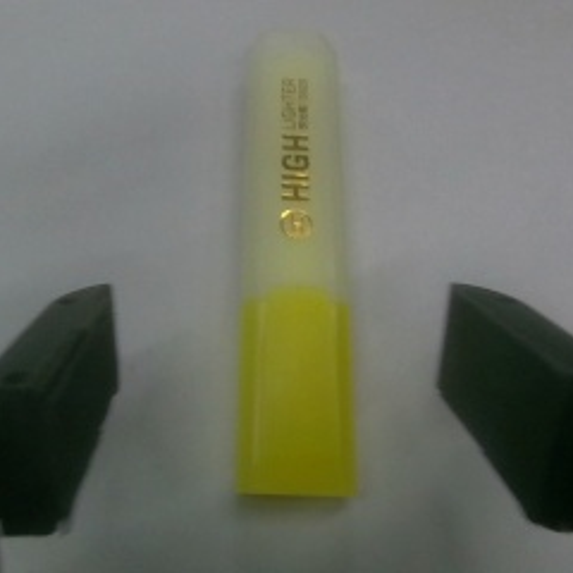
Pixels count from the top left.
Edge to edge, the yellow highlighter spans 2.4 centimetres.
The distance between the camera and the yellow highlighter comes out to 11.1 centimetres.
